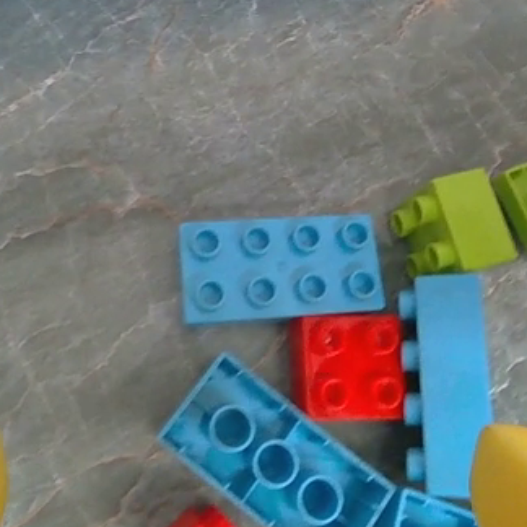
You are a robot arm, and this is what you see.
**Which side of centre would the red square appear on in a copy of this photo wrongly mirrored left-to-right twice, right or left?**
Right

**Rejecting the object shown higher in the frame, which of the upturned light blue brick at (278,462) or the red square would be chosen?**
The upturned light blue brick

